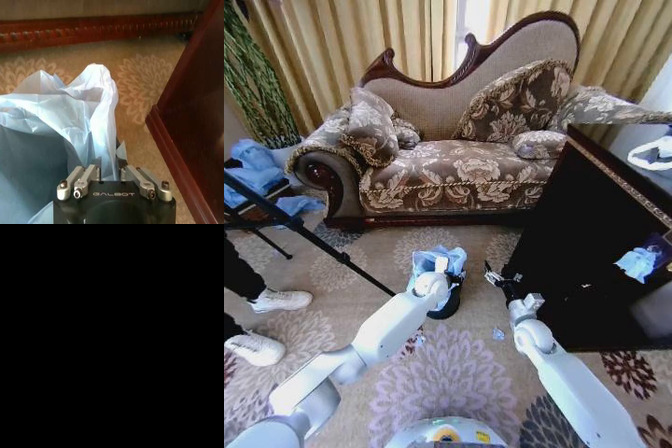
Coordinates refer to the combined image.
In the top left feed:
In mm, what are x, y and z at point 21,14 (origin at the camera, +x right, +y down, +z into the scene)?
(-319, -258, 512)

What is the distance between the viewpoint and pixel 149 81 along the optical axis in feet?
2.548

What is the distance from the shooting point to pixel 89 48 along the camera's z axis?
0.801 metres

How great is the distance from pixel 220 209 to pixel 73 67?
649 millimetres

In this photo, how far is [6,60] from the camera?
0.623m

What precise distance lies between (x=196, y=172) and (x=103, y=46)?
2.041 ft

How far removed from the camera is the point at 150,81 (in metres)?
0.779

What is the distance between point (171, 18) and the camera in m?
0.864

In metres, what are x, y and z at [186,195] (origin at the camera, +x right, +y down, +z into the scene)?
(0.240, 0.201, 0.501)

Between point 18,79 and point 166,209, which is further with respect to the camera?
point 18,79

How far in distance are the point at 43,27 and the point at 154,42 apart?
676 mm

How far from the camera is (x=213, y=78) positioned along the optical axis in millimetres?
411

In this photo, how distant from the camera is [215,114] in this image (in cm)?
41.7

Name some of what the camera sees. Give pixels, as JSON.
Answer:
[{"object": "garbage bag", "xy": [39, 140]}]

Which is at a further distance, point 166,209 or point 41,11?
point 41,11

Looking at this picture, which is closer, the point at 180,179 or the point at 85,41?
the point at 180,179

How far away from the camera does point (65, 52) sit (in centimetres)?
74.0

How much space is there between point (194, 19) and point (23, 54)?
3.184 feet
